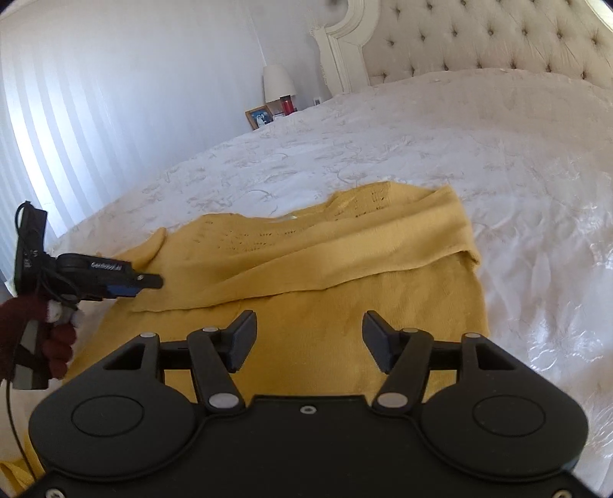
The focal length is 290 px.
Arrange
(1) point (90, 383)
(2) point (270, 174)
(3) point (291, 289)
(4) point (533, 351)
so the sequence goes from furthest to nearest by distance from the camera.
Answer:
(2) point (270, 174) → (3) point (291, 289) → (4) point (533, 351) → (1) point (90, 383)

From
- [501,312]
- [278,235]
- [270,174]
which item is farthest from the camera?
[270,174]

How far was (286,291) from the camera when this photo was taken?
0.804 feet

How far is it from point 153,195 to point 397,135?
650 millimetres

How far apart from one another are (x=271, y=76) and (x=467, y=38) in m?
1.154

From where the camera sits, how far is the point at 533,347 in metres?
0.134

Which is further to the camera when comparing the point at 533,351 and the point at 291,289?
the point at 291,289

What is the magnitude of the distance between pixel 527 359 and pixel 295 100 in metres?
1.838

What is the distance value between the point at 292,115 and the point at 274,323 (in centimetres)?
106.1

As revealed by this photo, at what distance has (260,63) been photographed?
160.3 cm

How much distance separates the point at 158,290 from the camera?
0.995 feet

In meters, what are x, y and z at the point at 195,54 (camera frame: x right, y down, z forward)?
(-0.697, -1.195, 1.303)

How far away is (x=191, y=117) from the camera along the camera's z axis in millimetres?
1411

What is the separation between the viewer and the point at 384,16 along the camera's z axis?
3.072 ft

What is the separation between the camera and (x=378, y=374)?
15.7 cm

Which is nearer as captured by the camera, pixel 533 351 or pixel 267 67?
pixel 533 351

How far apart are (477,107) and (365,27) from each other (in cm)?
83.4

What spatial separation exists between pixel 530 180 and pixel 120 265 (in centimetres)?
50.6

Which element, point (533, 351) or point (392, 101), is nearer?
point (533, 351)

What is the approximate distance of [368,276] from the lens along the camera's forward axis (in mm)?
233

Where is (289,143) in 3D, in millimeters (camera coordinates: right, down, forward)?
(-61, -303, 744)

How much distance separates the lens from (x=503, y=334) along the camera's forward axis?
0.498 feet

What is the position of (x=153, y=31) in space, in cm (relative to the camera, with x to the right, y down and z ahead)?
(-91.0, -127.3, 107.0)
